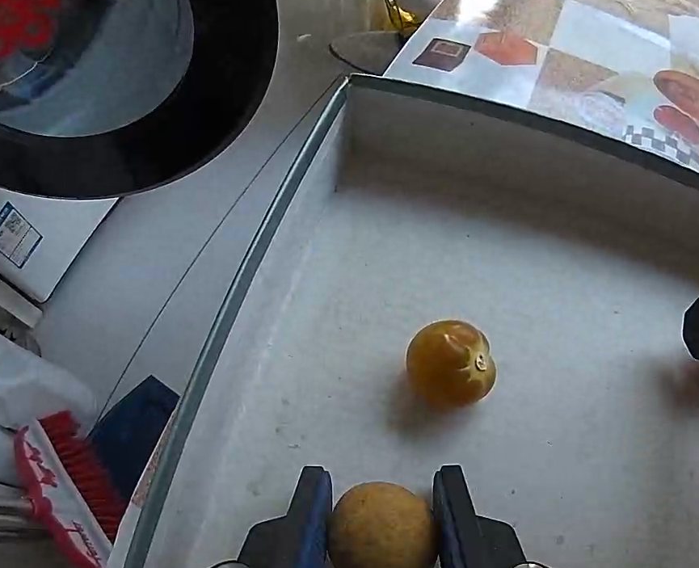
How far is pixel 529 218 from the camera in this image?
0.163 meters

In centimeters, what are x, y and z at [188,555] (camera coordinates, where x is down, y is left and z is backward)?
(7.2, 4.6, -11.7)

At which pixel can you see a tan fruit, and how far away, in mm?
[383,550], 95 mm

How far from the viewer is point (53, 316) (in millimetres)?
793

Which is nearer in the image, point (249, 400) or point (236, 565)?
point (236, 565)

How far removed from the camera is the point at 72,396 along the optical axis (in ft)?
2.111

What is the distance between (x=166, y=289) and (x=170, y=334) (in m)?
0.083

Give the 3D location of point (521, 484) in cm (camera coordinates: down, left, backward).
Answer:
(5.4, -4.7, -12.2)

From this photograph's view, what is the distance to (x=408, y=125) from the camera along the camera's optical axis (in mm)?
162

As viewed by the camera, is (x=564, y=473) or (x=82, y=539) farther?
(x=82, y=539)

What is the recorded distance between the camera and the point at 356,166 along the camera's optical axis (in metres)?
0.174

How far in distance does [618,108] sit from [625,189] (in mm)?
73

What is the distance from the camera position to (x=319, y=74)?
103.0 cm

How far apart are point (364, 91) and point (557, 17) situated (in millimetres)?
157

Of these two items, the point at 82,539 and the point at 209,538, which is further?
the point at 82,539

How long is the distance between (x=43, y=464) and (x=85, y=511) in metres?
0.080

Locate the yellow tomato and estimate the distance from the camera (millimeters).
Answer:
(449,363), 120 millimeters

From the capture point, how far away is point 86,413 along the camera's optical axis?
660 millimetres

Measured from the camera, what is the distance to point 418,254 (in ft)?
0.521
